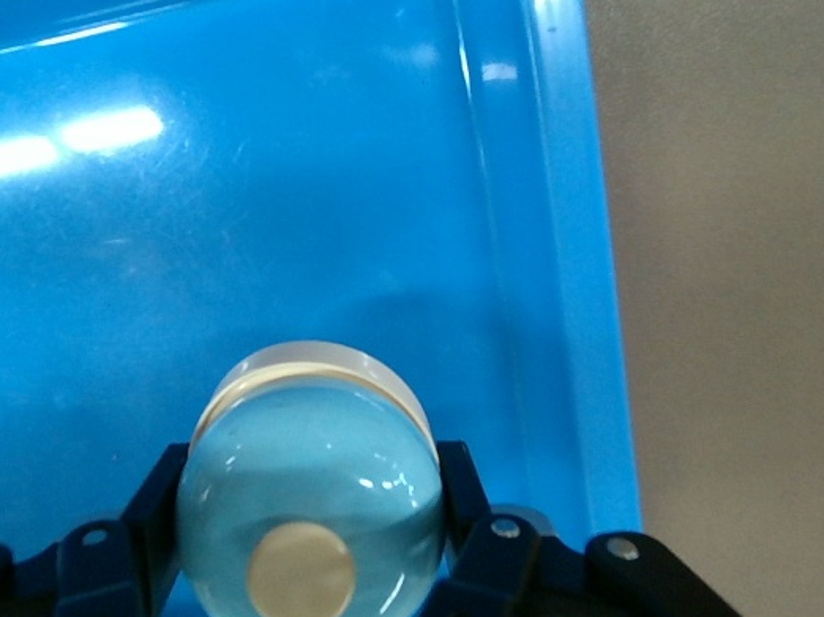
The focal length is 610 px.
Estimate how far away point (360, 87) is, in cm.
17.0
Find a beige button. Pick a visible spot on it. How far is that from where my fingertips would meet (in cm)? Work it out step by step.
Where the fingertips would meet: pixel (315, 467), depth ≈ 16.4 cm
Beige button: pixel (302, 573), depth ≈ 11.2 cm
Forward = object depth − fingertip depth = 11.2 − 16.4 = -5.2 cm
Right of the fingertips ≈ 0.1 cm
Down from the fingertips ≈ 0.1 cm
Distance = √(forward² + right² + down²) = √((-5.2)² + 0.1² + 0.1²) = 5.2 cm
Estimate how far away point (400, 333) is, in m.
0.184
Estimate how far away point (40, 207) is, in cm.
18.3
